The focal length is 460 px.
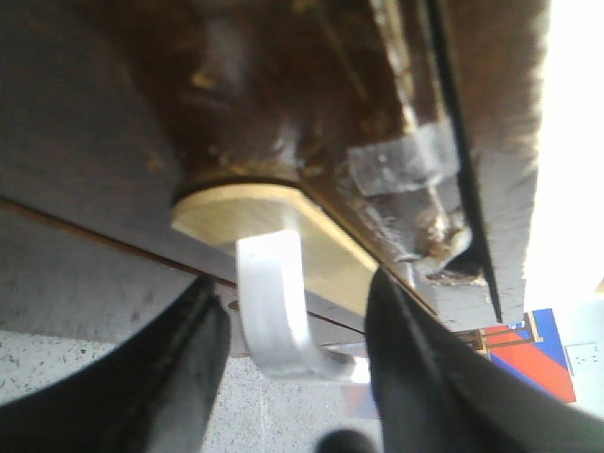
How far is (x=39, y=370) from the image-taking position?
8.28 inches

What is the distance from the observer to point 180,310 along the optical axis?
9.9 centimetres

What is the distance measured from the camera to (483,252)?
14.7 cm

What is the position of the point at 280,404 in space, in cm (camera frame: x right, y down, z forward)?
(-1.9, 17.5, 41.0)

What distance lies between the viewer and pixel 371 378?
118mm

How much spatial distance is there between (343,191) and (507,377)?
1.73 inches

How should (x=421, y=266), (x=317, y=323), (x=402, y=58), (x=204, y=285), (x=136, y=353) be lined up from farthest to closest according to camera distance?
(x=317, y=323), (x=421, y=266), (x=204, y=285), (x=136, y=353), (x=402, y=58)

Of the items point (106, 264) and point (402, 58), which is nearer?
point (402, 58)

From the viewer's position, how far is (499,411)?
6.7 cm

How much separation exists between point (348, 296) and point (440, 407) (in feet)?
0.275

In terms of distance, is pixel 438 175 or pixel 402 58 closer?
pixel 402 58

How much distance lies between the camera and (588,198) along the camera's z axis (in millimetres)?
122

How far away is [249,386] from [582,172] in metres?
0.322

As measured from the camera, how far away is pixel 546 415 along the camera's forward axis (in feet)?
0.217

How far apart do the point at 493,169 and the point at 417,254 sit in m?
0.050

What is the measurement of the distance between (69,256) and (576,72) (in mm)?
112

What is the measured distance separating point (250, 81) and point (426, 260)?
95mm

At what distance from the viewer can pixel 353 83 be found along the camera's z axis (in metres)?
0.065

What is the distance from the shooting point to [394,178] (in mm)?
91

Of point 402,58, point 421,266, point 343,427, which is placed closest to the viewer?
point 402,58

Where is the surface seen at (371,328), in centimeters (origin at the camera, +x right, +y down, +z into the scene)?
(1.7, 3.1, 11.8)

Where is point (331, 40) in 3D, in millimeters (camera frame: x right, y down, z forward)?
(4, -21, 58)

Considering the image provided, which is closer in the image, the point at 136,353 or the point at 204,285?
the point at 136,353
